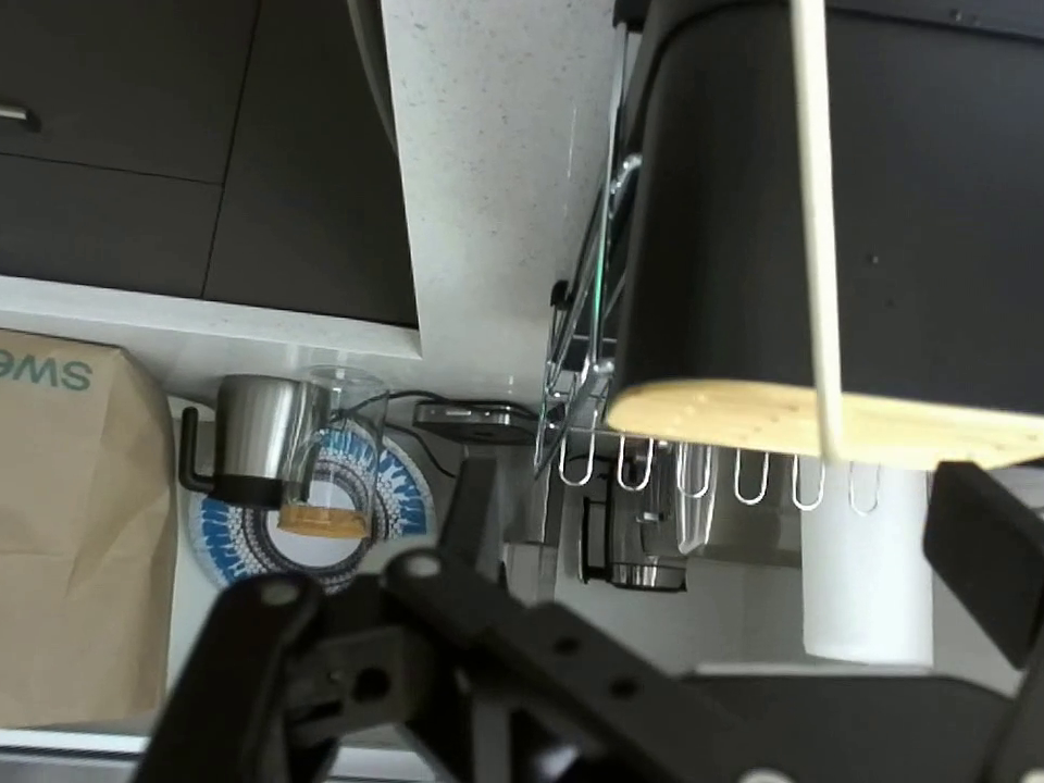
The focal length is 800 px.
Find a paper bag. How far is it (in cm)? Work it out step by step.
Position in the image: (11, 545)
Edge pixels: (16, 334), (16, 726)
Apparent size = 726 - 334 = 392 px
True size ≈ 48.1 cm
Depth = focal length × true size / apparent size = 800 × 48.1 / 392 = 98.2 cm
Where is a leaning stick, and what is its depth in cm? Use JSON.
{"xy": [817, 218], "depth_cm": 14.2}
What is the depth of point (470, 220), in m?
0.559
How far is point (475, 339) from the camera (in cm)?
86.2
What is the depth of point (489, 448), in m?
1.366
